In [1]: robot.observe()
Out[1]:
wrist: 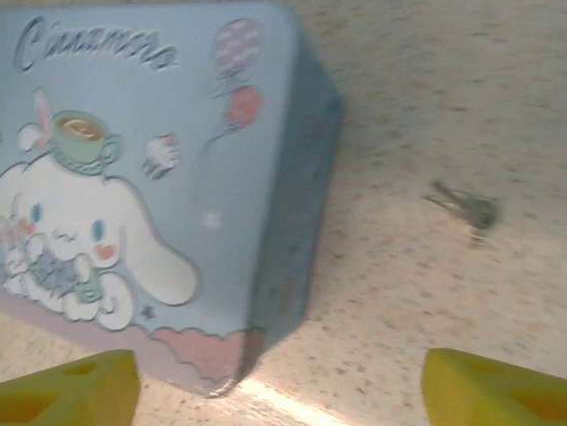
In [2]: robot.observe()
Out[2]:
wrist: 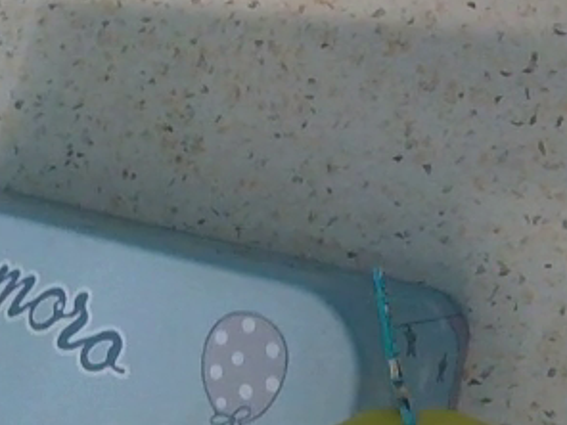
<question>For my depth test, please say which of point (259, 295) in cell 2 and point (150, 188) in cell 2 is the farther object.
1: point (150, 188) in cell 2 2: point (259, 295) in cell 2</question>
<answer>1: point (150, 188) in cell 2</answer>
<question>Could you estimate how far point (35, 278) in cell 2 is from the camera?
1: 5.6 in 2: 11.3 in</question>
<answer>1: 5.6 in</answer>
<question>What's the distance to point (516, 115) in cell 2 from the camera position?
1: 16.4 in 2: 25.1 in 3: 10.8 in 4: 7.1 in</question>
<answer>4: 7.1 in</answer>
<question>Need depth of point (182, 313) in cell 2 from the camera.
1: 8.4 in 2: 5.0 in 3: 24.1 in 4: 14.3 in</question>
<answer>2: 5.0 in</answer>
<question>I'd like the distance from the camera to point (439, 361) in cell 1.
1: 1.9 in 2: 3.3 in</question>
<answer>2: 3.3 in</answer>
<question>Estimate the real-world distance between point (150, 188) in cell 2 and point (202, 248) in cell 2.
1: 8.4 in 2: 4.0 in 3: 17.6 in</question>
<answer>2: 4.0 in</answer>
